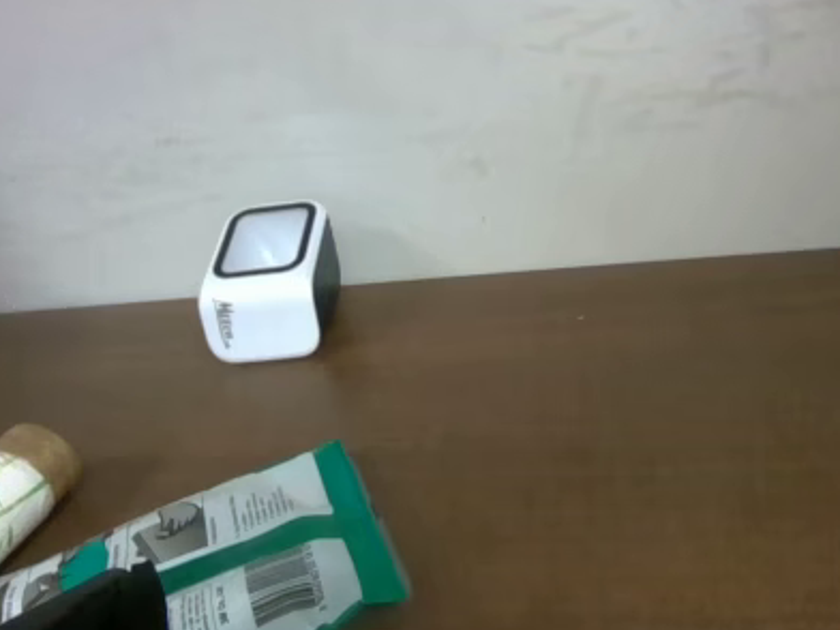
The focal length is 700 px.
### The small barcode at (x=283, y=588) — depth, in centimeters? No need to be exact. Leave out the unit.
31

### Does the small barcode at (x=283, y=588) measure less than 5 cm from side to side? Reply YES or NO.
YES

